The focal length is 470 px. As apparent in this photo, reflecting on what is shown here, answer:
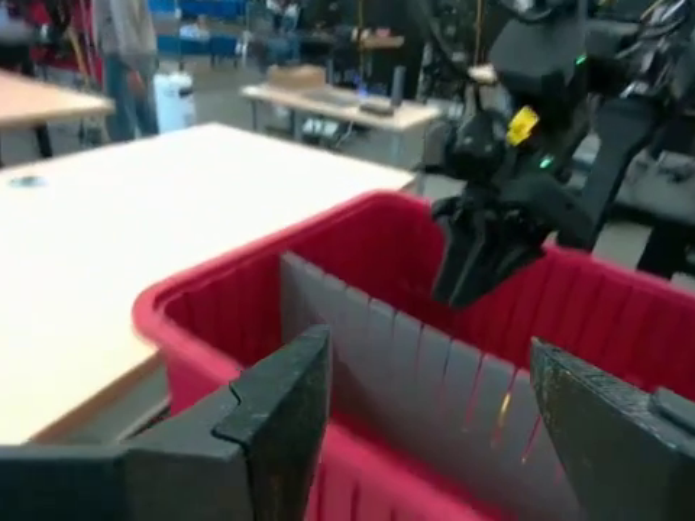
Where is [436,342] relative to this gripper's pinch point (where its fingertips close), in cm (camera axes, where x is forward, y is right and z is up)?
(33.3, 6.7, -5.8)

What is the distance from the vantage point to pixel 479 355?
0.418 m

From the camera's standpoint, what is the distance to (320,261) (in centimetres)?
63.1

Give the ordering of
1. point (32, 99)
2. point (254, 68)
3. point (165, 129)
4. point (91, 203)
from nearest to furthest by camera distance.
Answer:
1. point (91, 203)
2. point (32, 99)
3. point (165, 129)
4. point (254, 68)

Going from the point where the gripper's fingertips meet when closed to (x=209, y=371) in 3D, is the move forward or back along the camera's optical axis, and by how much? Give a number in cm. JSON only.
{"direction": "forward", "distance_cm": 25.6}

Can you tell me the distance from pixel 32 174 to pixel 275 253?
2.712ft

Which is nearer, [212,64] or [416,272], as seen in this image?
[416,272]

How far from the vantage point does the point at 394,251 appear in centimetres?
75.5

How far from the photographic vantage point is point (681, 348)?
536 mm

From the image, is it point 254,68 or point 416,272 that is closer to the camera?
point 416,272

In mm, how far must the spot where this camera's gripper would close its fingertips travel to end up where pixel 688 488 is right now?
60

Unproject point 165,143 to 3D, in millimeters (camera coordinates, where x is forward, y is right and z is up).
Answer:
(1334, -498, 321)

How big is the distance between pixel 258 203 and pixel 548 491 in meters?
0.802

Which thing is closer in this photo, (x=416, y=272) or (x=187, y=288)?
(x=187, y=288)

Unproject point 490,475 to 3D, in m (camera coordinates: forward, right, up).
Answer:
(0.471, 0.148, -0.222)

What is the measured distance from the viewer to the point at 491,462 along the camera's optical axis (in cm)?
46.2

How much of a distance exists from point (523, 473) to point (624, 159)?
416mm

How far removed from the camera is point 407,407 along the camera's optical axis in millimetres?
504

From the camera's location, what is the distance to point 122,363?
594mm

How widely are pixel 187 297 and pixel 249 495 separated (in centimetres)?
42.3

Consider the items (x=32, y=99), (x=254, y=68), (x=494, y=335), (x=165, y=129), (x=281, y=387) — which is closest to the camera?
(x=281, y=387)

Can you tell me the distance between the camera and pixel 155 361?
2.023 feet

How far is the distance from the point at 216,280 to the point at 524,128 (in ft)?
1.061

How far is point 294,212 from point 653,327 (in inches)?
27.88

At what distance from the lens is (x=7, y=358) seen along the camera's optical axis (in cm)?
58.9

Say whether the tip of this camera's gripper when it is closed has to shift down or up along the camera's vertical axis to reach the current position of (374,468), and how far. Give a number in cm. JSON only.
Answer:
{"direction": "down", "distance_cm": 11.3}

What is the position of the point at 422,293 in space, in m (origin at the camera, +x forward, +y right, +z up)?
(0.742, 0.120, -0.052)
